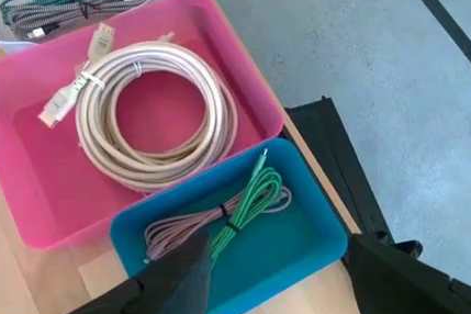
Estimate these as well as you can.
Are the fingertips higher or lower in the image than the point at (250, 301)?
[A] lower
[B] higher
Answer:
B
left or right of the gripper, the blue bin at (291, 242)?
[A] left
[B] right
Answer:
B
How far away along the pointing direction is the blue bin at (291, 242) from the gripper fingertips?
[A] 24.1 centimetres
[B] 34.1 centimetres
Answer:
A
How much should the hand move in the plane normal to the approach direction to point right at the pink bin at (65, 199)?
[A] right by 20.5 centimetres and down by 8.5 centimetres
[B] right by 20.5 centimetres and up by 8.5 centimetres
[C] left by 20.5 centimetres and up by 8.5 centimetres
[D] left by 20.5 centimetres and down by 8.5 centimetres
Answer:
D
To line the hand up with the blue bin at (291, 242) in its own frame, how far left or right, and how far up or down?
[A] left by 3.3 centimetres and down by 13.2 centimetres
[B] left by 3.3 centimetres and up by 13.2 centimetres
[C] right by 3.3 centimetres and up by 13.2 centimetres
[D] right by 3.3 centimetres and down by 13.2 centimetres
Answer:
D
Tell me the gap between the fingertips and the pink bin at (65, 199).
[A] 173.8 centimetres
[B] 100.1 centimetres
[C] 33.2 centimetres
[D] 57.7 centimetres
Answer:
C
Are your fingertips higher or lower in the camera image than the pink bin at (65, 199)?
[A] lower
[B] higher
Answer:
A
